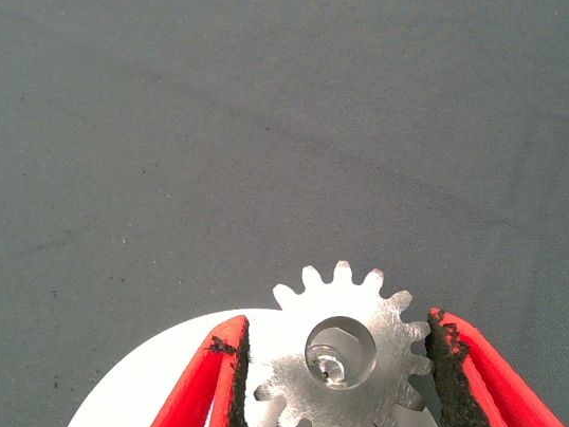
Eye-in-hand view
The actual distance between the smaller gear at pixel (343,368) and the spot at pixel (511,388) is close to 3.9 cm.
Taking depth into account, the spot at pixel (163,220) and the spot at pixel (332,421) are 11.1 cm apart.
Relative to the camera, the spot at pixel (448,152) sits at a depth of 16.8 cm.
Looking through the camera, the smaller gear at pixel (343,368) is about 9.5 cm away.
